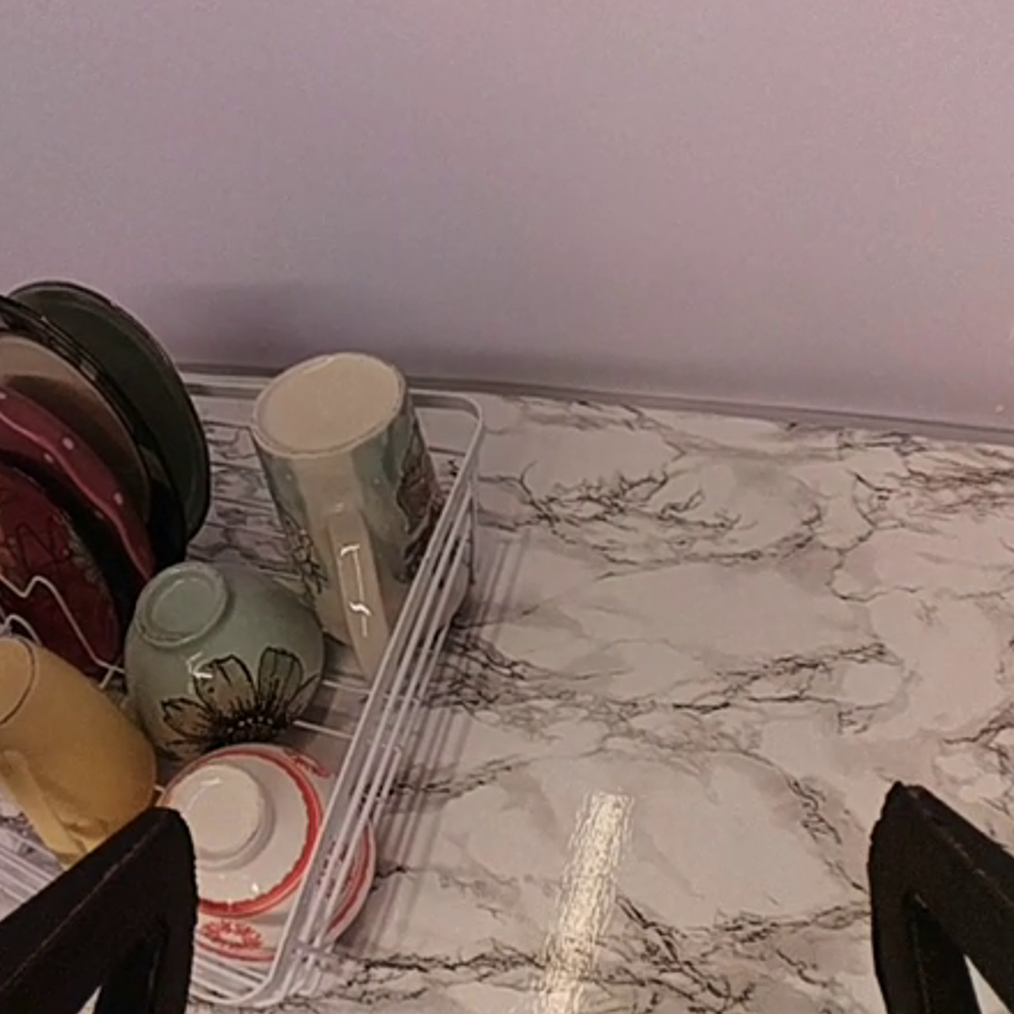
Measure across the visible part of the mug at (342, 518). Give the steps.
Real size ≈ 7.7 cm
Edges: (286, 535), (439, 491)
Size in pixels = √((439 − 286)² + (535 − 491)²) = 159 px
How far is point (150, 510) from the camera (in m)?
0.402
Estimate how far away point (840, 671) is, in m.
0.400
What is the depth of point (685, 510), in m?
0.492
